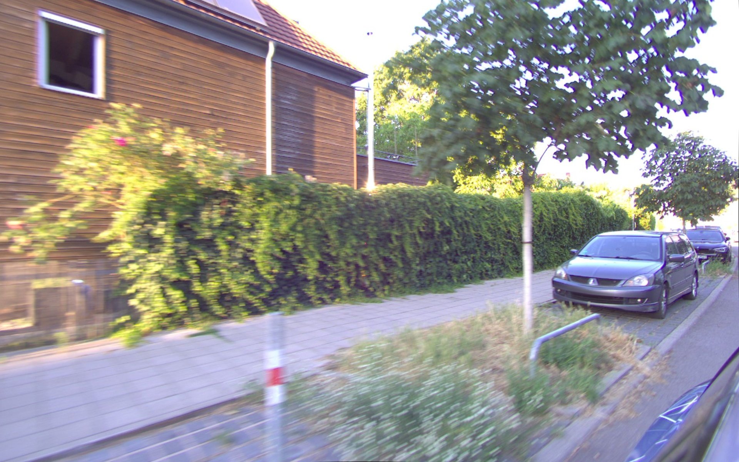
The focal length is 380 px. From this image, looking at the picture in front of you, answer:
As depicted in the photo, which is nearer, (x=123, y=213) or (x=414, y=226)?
(x=123, y=213)

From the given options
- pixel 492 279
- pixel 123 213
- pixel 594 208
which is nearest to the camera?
pixel 123 213

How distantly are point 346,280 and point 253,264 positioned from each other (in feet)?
6.56

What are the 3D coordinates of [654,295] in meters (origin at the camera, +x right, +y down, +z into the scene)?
(4.64, 1.06, 6.10)

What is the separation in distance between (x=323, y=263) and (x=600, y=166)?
15.7ft

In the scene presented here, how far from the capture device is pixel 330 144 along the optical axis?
36.1 ft

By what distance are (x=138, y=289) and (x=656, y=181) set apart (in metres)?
15.2

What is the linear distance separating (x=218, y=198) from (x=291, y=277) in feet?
6.01

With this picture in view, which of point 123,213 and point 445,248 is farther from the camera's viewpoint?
point 445,248

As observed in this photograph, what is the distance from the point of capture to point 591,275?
7.25m

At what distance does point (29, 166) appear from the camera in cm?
654

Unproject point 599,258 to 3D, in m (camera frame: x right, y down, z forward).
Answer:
(4.36, 0.56, 7.10)

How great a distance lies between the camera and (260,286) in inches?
249

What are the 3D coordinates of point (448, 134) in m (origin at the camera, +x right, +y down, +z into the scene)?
(0.84, -0.89, 3.84)

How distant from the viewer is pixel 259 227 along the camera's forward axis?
20.5 ft

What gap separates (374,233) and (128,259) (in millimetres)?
4249

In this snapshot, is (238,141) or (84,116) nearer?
(84,116)

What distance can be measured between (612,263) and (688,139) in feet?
32.2

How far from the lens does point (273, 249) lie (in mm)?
6261

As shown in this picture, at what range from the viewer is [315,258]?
680 cm

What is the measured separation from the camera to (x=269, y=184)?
6.53 metres

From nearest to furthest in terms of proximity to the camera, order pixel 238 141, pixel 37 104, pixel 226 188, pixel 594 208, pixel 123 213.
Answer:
pixel 123 213
pixel 226 188
pixel 37 104
pixel 238 141
pixel 594 208

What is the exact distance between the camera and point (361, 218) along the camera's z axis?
7.59m
